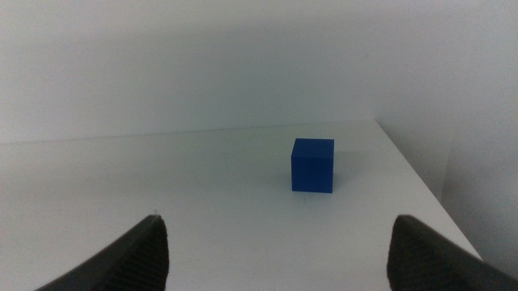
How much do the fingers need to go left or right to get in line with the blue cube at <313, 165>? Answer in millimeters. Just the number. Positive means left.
-60
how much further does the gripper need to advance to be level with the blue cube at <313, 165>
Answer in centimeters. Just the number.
30.7
